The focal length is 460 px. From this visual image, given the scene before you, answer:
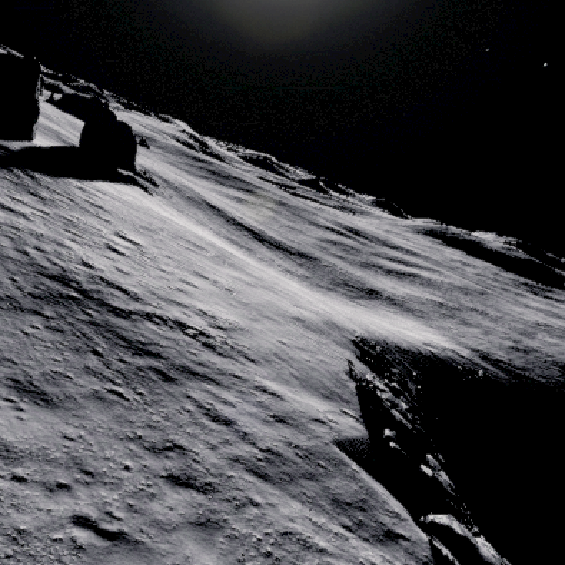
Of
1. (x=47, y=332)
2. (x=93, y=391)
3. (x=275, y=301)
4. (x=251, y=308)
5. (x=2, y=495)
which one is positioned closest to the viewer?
(x=2, y=495)

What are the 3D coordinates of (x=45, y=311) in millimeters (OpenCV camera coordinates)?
(-7311, 901, 13557)

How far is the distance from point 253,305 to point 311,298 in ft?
52.2

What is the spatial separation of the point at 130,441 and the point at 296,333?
1345 centimetres

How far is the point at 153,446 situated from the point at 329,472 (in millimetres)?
4987

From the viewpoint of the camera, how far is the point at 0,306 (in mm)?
12668

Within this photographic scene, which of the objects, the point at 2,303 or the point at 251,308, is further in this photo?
the point at 251,308

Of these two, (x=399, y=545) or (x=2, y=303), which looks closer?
(x=399, y=545)

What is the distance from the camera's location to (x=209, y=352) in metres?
16.0

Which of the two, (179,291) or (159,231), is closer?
(179,291)

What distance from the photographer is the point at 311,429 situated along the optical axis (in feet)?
46.0

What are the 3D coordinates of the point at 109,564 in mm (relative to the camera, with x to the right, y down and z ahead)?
(-2840, 4614, 7159)

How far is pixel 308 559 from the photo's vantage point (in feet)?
29.7

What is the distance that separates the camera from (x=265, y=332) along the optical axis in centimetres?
2060

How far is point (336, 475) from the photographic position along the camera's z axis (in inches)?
491

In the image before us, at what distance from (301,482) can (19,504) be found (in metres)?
6.37

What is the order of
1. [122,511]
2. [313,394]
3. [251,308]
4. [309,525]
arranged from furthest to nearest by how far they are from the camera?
[251,308], [313,394], [309,525], [122,511]

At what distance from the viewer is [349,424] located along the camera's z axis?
1623 centimetres

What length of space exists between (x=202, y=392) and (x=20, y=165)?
23937 mm

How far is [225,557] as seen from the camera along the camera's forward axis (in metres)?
8.26

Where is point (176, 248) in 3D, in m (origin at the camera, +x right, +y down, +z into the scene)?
(-6.63, -2.07, 28.04)

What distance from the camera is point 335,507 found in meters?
11.3

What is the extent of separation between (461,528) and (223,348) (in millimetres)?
9265
